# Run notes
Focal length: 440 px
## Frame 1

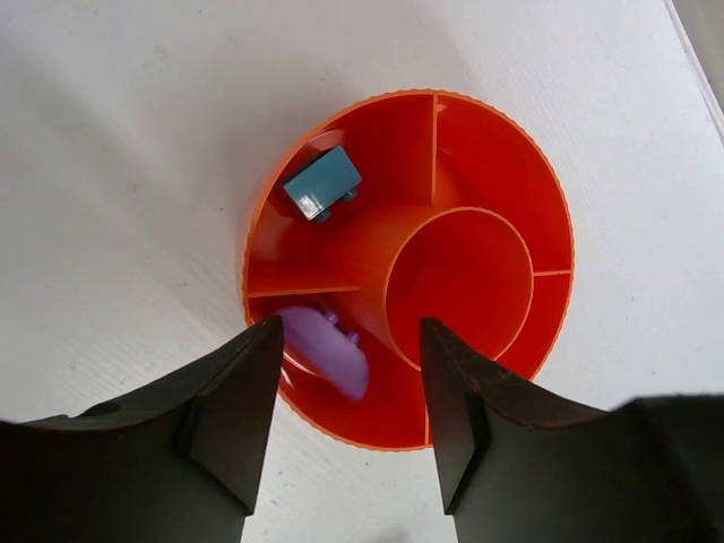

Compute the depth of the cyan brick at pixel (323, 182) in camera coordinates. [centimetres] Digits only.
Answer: 18.9
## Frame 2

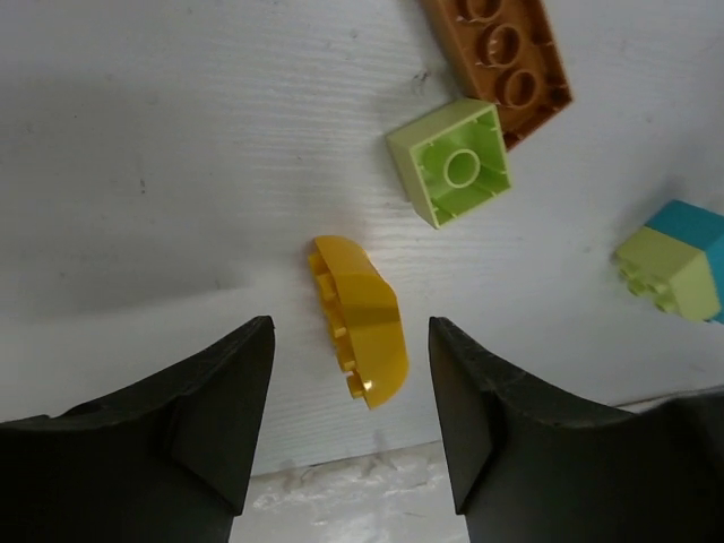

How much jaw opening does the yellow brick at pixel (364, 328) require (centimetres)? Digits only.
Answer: 2.5
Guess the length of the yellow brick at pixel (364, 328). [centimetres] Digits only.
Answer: 6.5
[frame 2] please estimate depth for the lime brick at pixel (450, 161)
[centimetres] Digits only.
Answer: 15.1
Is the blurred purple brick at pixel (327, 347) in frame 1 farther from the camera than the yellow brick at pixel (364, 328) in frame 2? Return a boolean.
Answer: true
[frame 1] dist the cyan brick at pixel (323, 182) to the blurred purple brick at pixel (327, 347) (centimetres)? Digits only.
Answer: 7.3
